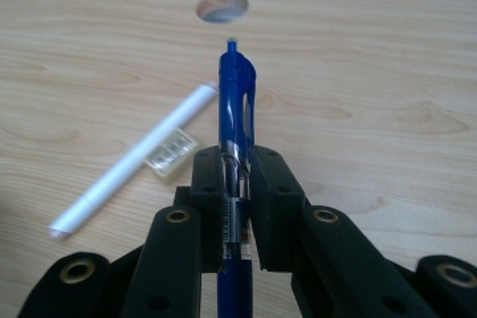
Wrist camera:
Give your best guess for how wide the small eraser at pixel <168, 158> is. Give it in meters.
0.021 m
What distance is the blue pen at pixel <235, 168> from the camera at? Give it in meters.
0.102 m
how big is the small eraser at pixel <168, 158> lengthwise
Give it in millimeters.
32 mm
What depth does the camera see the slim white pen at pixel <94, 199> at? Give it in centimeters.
17.7 cm
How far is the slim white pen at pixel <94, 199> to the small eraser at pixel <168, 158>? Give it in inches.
2.1 in
